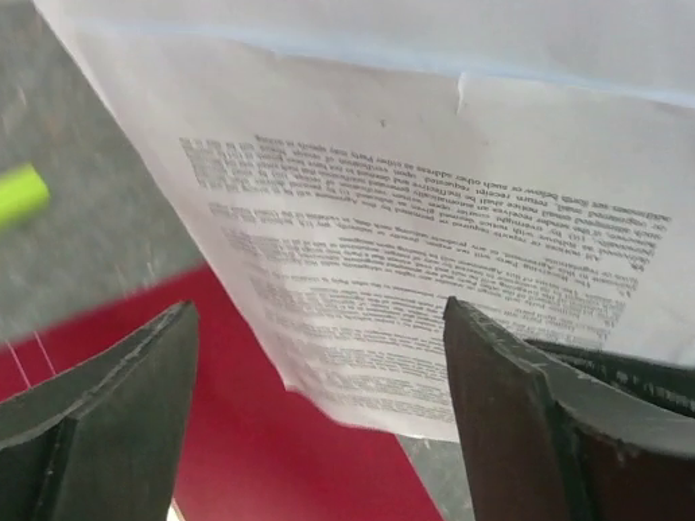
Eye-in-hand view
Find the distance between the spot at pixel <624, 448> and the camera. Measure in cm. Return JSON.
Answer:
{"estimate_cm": 6}
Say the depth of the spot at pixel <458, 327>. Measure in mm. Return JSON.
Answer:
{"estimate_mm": 136}
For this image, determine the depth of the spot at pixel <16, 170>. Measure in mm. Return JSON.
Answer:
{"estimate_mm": 456}
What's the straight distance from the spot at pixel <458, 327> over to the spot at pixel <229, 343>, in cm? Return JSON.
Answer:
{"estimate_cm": 38}
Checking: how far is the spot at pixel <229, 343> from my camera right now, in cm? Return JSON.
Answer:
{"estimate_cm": 50}
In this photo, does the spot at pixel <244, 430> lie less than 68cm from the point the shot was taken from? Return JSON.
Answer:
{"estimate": true}
